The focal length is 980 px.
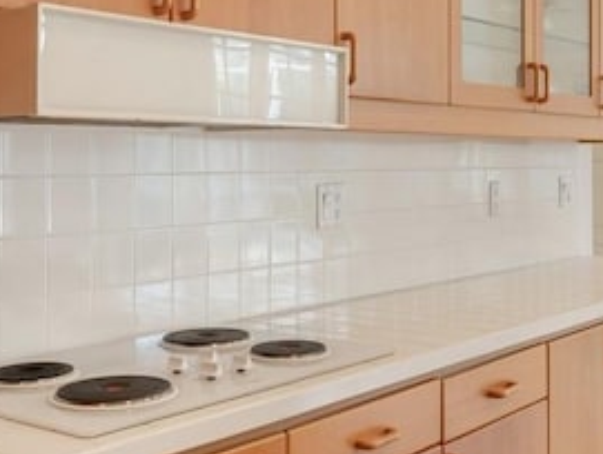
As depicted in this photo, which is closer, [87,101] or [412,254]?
[87,101]

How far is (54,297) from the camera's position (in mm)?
1940

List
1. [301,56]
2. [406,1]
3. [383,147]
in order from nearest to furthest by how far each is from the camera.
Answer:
[301,56]
[406,1]
[383,147]

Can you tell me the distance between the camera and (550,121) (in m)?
2.77

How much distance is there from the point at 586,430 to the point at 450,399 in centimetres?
65

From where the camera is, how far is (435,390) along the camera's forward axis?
1.91m

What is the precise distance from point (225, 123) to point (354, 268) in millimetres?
991

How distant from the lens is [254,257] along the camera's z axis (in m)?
2.32

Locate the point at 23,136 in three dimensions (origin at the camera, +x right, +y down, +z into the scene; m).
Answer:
(-0.51, -0.17, 1.87)

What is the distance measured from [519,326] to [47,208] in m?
1.02

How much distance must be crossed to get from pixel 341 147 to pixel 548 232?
1.20 m

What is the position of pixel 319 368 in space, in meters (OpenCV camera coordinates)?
(0.03, 0.25, 1.74)

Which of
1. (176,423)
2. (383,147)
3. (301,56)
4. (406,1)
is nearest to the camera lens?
(176,423)

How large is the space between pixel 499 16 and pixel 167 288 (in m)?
1.14

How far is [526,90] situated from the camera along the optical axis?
2625 mm

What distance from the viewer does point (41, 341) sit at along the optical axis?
192 centimetres

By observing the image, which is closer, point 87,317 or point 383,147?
point 87,317

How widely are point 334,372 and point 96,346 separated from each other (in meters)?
0.53

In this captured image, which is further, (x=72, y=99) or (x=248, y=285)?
(x=248, y=285)

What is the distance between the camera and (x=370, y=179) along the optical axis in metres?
2.64

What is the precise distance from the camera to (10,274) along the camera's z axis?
6.12 ft

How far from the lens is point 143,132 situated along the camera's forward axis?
2.07m

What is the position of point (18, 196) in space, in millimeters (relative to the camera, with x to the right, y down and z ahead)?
(-514, -58, 1873)
